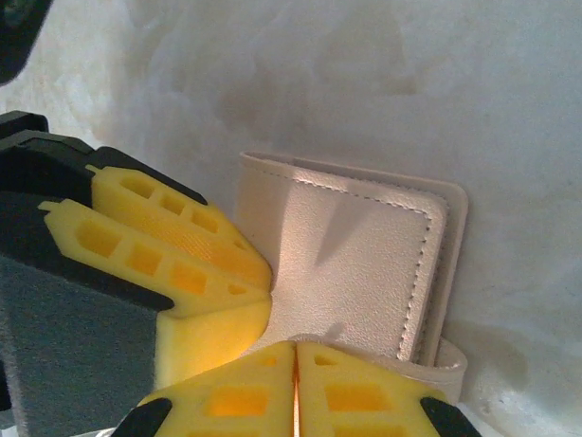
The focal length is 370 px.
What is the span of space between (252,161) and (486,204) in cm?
7.0

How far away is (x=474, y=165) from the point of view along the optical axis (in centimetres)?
9.2

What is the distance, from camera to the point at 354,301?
10.1 centimetres

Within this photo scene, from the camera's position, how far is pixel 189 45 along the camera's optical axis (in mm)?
163

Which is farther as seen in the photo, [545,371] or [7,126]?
[7,126]

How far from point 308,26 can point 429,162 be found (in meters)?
0.061

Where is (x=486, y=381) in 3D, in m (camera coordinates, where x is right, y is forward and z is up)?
(0.051, 0.096, -0.043)

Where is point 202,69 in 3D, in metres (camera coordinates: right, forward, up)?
(-0.038, 0.159, 0.063)

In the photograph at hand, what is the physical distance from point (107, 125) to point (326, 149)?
163 mm

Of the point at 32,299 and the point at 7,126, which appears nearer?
the point at 32,299

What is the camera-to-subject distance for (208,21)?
15.3 centimetres

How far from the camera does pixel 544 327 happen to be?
8.6 centimetres

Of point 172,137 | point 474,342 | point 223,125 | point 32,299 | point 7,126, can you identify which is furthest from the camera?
point 172,137

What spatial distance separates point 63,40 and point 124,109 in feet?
0.329

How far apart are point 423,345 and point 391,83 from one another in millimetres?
72

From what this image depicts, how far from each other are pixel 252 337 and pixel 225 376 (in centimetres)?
3.8

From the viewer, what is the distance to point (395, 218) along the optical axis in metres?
0.091

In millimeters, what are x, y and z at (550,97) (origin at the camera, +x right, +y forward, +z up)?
(57, 80, 27)

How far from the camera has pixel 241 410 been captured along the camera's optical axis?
70 millimetres

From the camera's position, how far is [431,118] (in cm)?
9.8

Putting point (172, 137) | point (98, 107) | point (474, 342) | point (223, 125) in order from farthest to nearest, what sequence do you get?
point (98, 107)
point (172, 137)
point (223, 125)
point (474, 342)

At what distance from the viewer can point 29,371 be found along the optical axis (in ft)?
0.271

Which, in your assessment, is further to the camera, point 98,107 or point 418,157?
point 98,107
